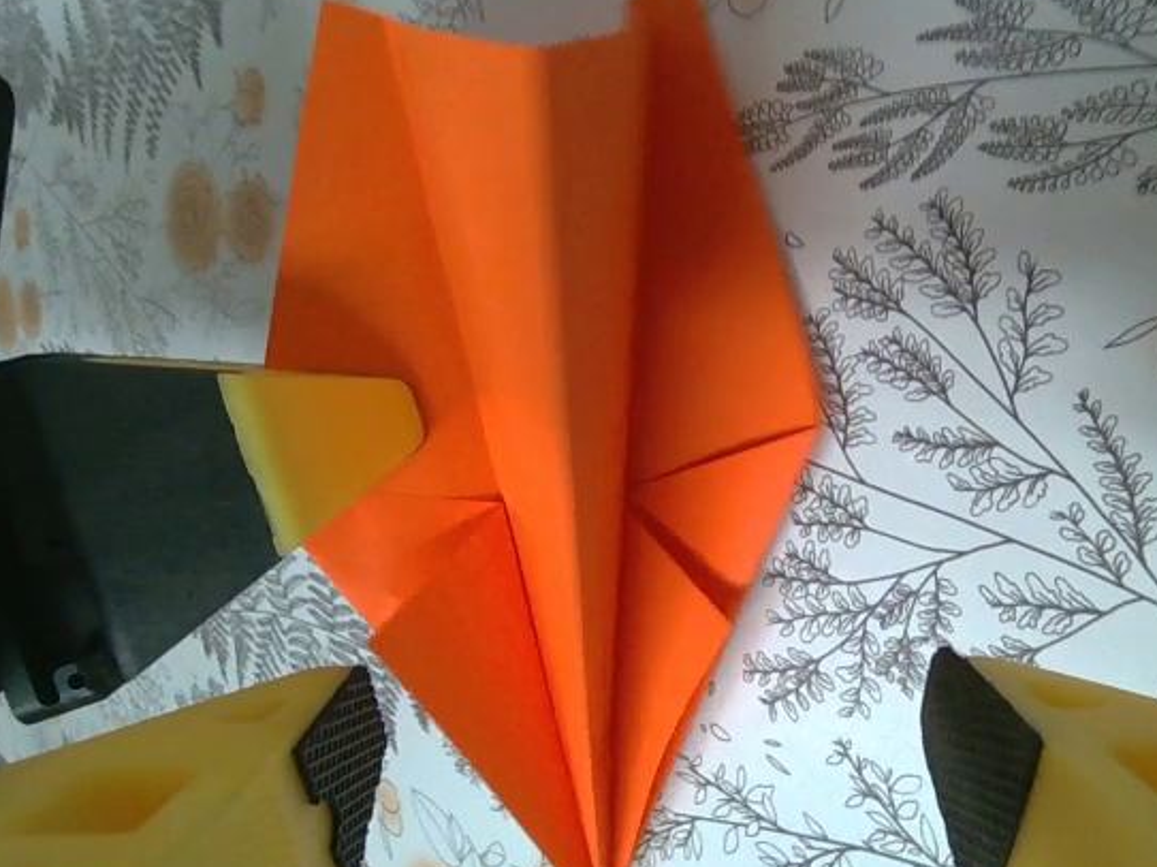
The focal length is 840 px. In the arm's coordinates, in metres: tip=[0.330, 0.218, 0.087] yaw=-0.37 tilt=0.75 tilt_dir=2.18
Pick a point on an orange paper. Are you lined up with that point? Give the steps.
Orange paper: pixel (528, 233)
Where the gripper would land if lowered straight down: (899, 557)
Error right in the picture: about -0.045 m
Error up in the picture: about 0.059 m
Picture right, in the arm's axes = (cos(yaw), sin(yaw)) = (cos(-0.37), sin(-0.37)) = (0.932, -0.362)
Picture up, in the arm's axes = (-sin(yaw), cos(yaw)) = (0.362, 0.932)
Move = error right * picture right + error up * picture up = -0.045 * (0.932, -0.362) + 0.059 * (0.362, 0.932) = (-0.021, 0.071) m
Target = tip + move = (0.330, 0.218) + (-0.021, 0.071) = (0.309, 0.289) m
Distance to move = sqrt((-0.021)^2 + 0.071^2) = 0.074 m
Lined up (within 0.02 m)? 0.074 >= 0.02, so no
